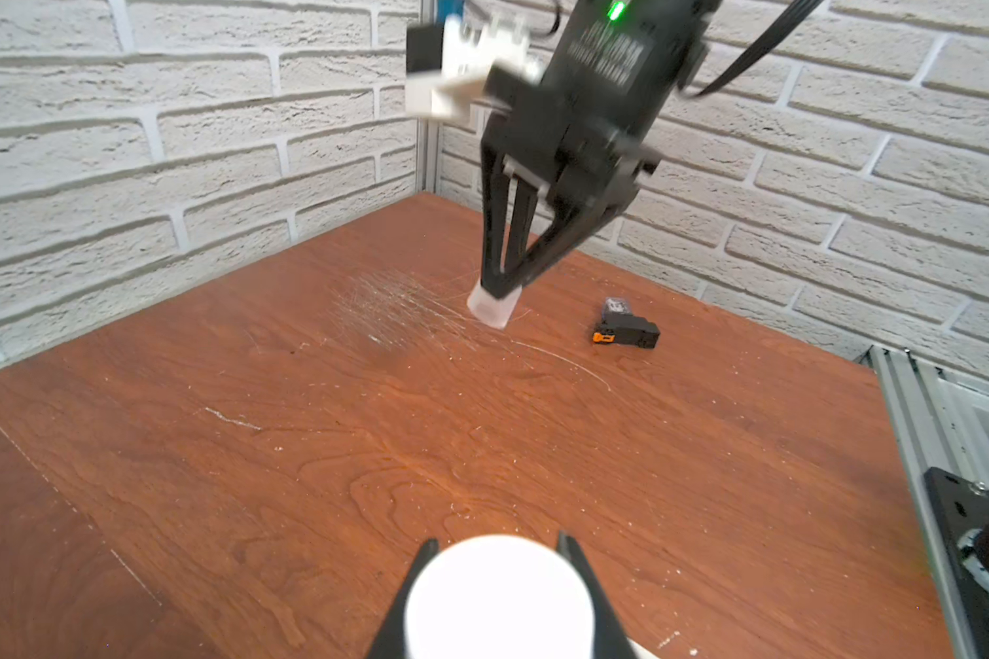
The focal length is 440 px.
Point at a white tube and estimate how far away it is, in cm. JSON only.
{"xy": [483, 625], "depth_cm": 5.9}
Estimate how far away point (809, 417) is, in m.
0.468
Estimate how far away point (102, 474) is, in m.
0.309
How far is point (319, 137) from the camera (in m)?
0.606
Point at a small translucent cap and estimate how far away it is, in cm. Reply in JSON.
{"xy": [492, 309], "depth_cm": 26.4}
